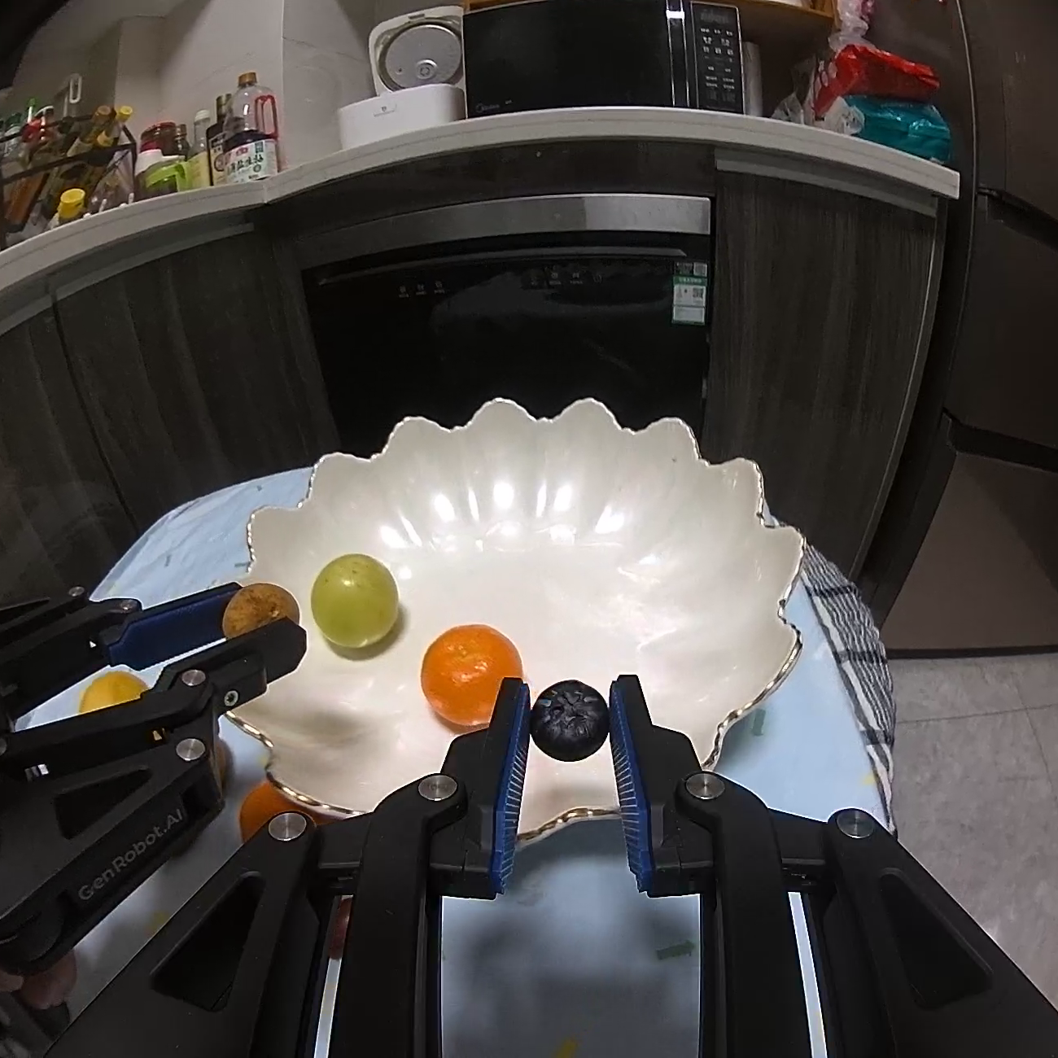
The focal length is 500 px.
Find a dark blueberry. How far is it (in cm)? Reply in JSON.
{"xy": [570, 719], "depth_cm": 11.8}
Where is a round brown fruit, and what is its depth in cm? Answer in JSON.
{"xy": [260, 609], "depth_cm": 14.1}
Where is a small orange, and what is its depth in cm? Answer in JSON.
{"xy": [469, 672], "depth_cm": 19.8}
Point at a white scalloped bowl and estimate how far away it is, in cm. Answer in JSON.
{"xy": [643, 530], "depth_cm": 30.0}
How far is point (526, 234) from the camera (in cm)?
54.1
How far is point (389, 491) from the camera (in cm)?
31.0
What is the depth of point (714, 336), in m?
0.601
